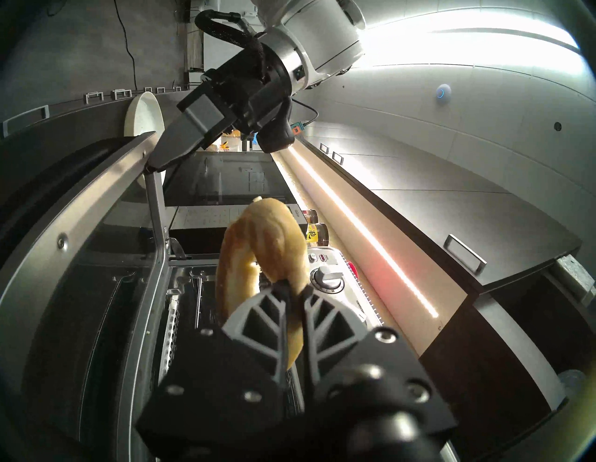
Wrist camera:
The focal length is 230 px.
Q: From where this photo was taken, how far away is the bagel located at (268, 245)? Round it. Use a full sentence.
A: The bagel located at (268, 245) has a depth from the camera of 12 centimetres.
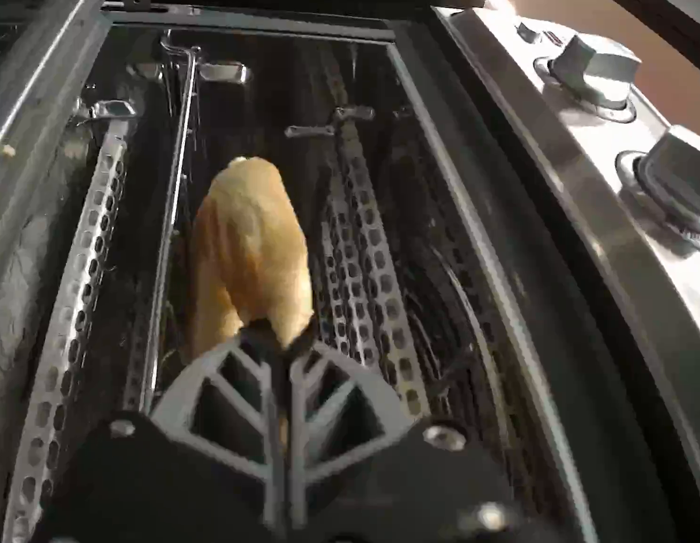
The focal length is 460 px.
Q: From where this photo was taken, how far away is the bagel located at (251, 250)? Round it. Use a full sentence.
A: The bagel located at (251, 250) has a depth from the camera of 12 centimetres.
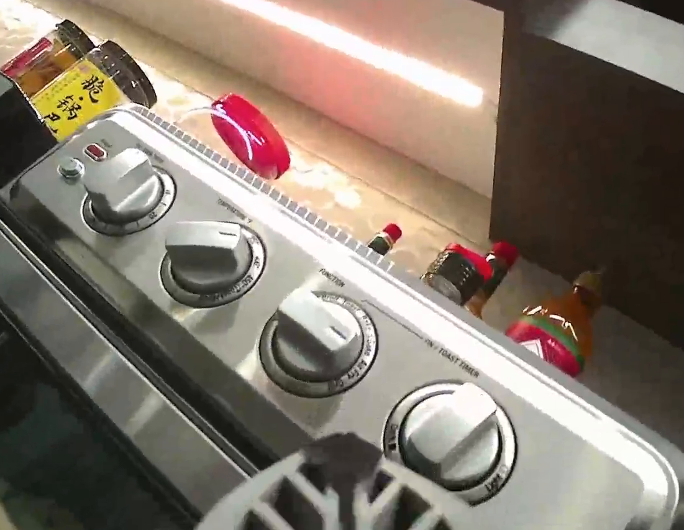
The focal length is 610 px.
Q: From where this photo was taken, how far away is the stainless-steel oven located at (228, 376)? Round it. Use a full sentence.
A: The stainless-steel oven located at (228, 376) has a depth from the camera of 26 centimetres.
